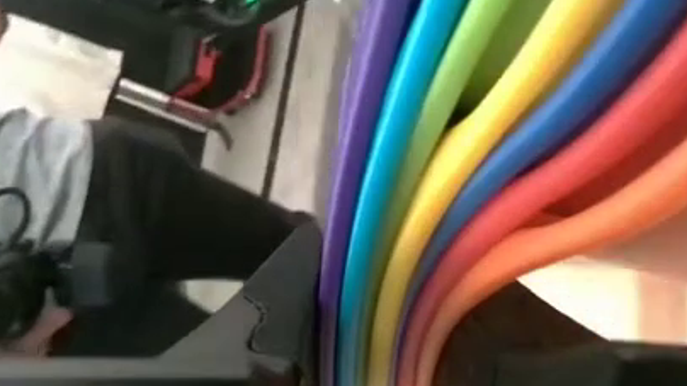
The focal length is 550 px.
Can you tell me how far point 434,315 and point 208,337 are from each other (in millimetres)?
31

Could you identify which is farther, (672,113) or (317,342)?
(317,342)

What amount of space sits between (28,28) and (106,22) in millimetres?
251

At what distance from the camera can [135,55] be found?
6.060ft

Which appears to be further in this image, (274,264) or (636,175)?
(274,264)

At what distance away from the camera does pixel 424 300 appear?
76mm

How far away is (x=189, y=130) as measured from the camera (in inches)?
75.52

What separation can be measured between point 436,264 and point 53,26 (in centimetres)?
195.4

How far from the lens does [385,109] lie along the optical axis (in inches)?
2.50

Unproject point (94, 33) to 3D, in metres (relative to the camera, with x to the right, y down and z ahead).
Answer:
(-0.845, -0.540, 1.764)

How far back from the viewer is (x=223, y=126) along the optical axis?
1972 mm

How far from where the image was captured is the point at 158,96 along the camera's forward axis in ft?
6.115

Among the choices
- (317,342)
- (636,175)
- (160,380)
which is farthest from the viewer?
(317,342)

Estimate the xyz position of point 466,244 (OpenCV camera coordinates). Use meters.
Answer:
(0.015, 0.006, 0.068)

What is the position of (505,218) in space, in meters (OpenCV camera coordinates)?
(0.018, 0.003, 0.064)

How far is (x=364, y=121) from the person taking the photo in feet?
0.216

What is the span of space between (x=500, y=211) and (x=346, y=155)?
0.063 ft

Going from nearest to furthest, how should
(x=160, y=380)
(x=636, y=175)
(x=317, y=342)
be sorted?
1. (x=160, y=380)
2. (x=636, y=175)
3. (x=317, y=342)

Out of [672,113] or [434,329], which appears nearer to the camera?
[672,113]

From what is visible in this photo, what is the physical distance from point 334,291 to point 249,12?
1.396 feet

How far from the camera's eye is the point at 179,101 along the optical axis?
6.239 feet

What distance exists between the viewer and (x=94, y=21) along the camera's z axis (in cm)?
176.9
